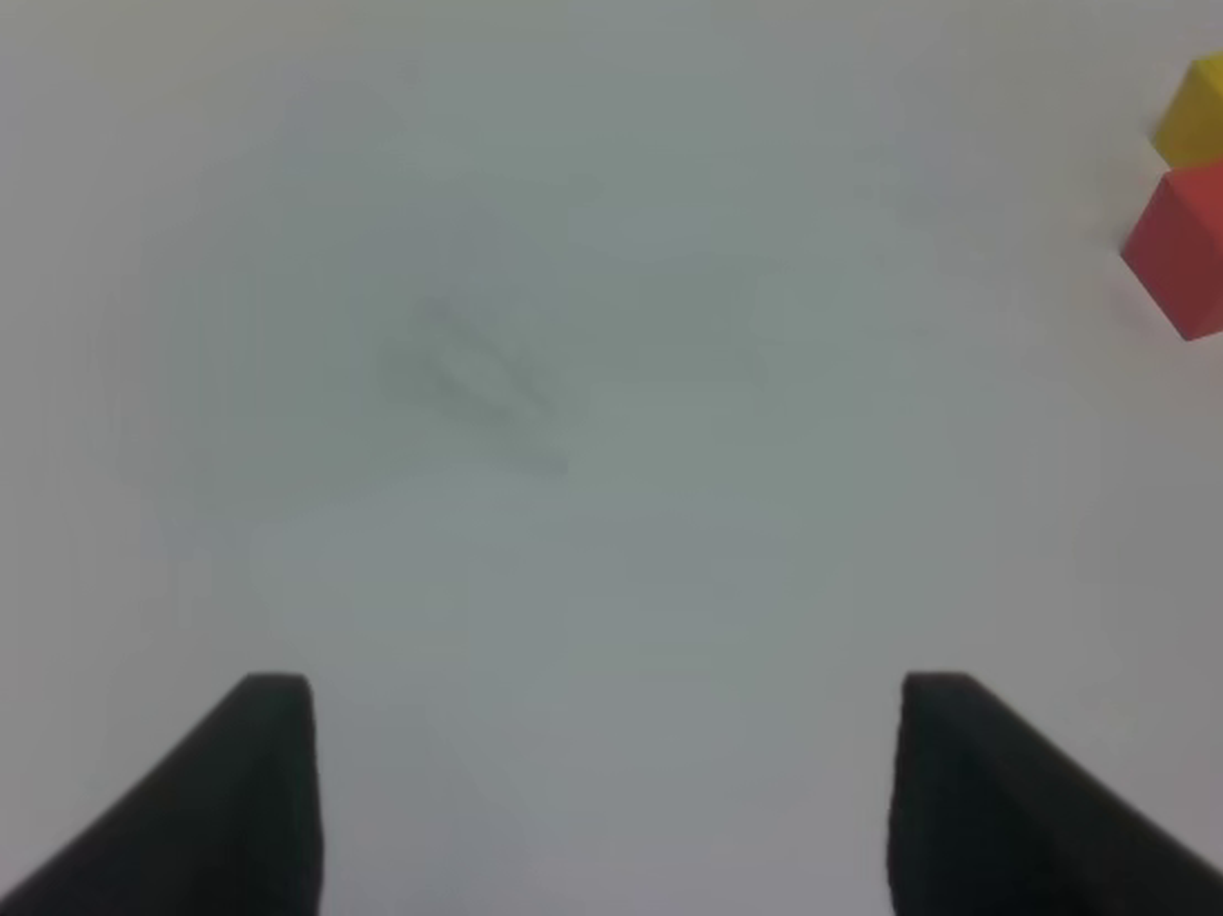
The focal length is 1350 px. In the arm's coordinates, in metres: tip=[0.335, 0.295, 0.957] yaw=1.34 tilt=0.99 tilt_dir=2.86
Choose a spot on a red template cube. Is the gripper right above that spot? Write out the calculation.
Red template cube: at (1204, 246)
Spot straight below the gripper: below the picture
Error right in the picture: about 0.203 m
Error up in the picture: about 0.221 m
Picture right, in the arm's axes = (cos(yaw), sin(yaw)) = (cos(1.34), sin(1.34)) = (0.229, 0.973)
Picture up, in the arm's axes = (-sin(yaw), cos(yaw)) = (-0.973, 0.229)
Move = error right * picture right + error up * picture up = 0.203 * (0.229, 0.973) + 0.221 * (-0.973, 0.229) = (-0.169, 0.248) m
Goal = tip + move = (0.335, 0.295) + (-0.169, 0.248) = (0.166, 0.543) m
Length of the move = sqrt((-0.169)^2 + 0.248^2) = 0.300 m
Lined up (within 0.02 m)? 0.300 >= 0.02, so no
